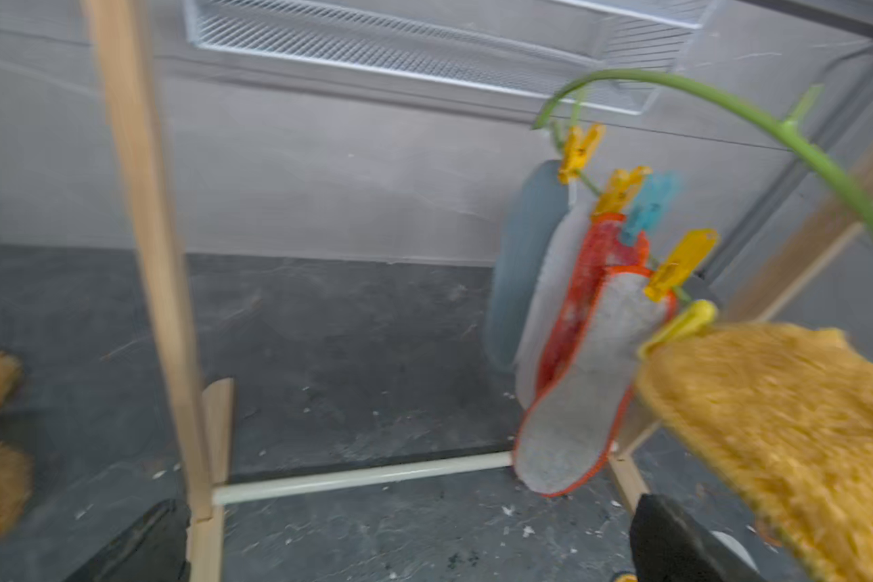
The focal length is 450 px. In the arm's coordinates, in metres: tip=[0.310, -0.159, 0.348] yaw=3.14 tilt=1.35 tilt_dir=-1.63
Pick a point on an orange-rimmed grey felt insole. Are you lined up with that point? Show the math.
Orange-rimmed grey felt insole: pixel (579, 393)
Where the gripper would land, going straight down: below the image
Error right in the image ≈ 0.187 m
Error up in the image ≈ 0.193 m
Image right, in the arm's axes = (cos(yaw), sin(yaw)) = (cos(3.14), sin(3.14)) = (-1.000, 0.002)
Image up, in the arm's axes = (-sin(yaw), cos(yaw)) = (-0.002, -1.000)
Move = error right · image right + error up · image up = 0.187 · (-1.000, 0.002) + 0.193 · (-0.002, -1.000) = (-0.187, -0.193) m
Target = tip + move = (0.310, -0.159) + (-0.187, -0.193) = (0.123, -0.352) m
Length of the move = √((-0.187)² + (-0.193)²) = 0.269 m
Lined up (within 0.02 m)? 0.269 ≥ 0.02, so no
